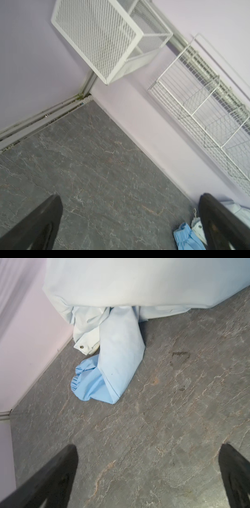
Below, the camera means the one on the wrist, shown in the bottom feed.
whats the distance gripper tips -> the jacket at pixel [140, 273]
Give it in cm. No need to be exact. Approx. 22 centimetres
